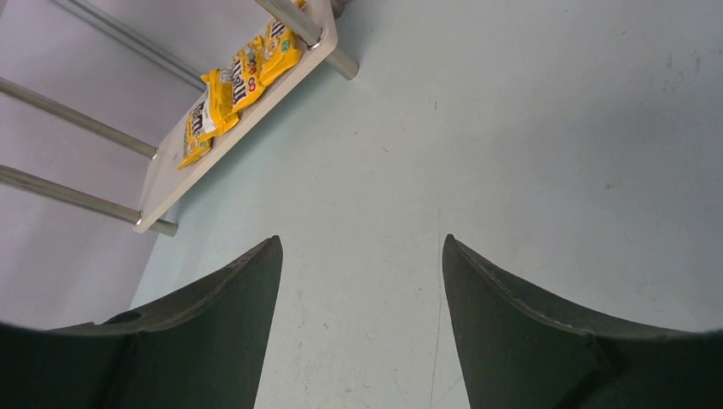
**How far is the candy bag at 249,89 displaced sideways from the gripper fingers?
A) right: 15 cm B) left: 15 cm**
B) left: 15 cm

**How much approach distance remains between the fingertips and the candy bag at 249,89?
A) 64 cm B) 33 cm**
B) 33 cm

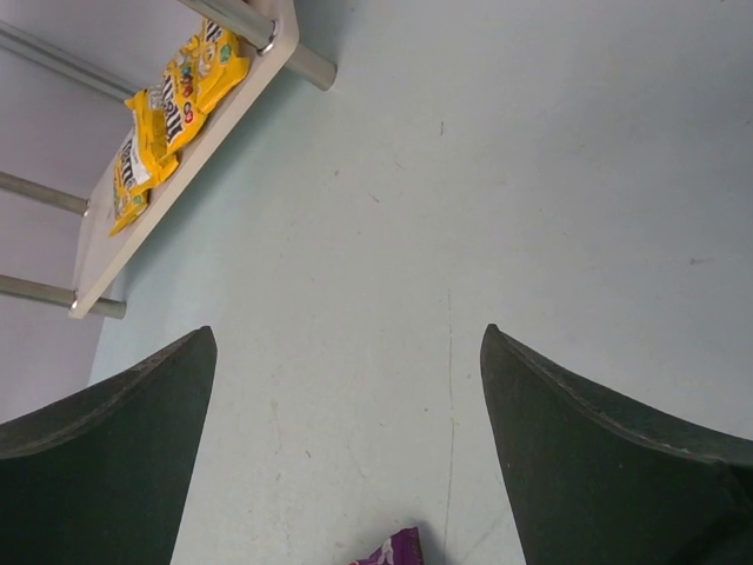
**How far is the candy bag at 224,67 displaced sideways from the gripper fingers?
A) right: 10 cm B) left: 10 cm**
B) left: 10 cm

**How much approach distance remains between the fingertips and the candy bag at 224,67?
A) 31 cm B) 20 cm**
A) 31 cm

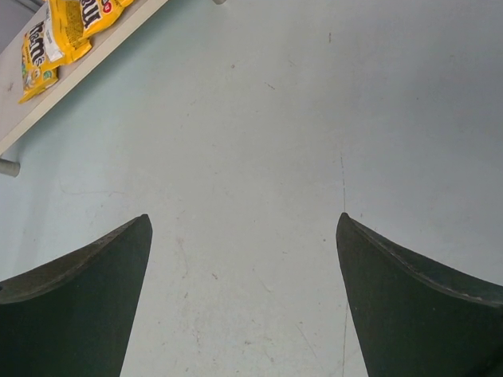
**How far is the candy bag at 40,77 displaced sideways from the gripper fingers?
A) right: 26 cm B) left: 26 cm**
B) left: 26 cm

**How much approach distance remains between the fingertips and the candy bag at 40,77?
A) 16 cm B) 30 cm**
B) 30 cm

